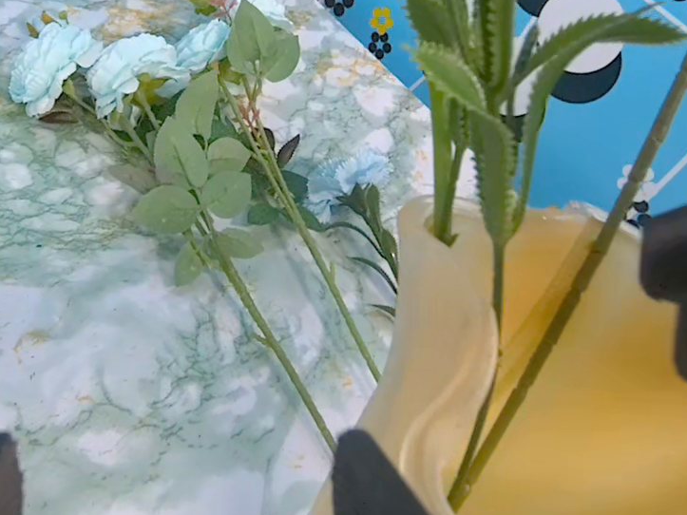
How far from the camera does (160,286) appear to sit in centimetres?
40.7

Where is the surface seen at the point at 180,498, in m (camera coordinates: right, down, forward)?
(-0.085, 0.111, 0.342)

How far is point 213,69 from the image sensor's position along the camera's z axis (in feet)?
1.643

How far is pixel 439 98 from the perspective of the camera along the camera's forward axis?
0.484ft

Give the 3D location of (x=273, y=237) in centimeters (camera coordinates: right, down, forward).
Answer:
(-5.3, -1.6, 48.6)

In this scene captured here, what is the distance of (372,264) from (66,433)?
0.841 feet

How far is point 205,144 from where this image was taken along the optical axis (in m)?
0.459

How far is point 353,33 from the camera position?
82.8 centimetres

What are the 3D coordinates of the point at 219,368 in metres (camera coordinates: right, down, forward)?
(-0.076, 0.060, 0.397)

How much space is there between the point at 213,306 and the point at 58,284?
0.101 metres

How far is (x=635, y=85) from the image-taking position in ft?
2.182

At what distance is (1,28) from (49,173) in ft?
0.525

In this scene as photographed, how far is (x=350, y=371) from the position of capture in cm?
45.1

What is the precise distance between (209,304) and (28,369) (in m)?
0.124

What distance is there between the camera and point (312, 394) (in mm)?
423

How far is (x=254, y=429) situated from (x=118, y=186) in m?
0.176

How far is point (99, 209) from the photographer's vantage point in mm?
414

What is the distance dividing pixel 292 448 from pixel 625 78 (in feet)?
1.548
